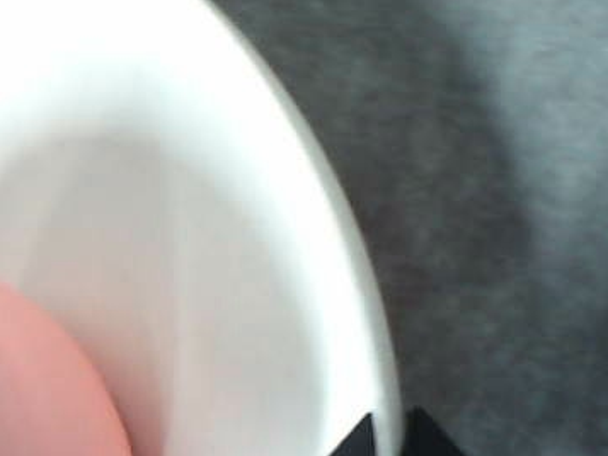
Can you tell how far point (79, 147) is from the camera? Roughly 6.7 inches
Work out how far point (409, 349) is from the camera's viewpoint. Roughly 5.4 inches
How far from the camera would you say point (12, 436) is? Roughly 4.8 inches
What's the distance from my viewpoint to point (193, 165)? Roughly 5.8 inches
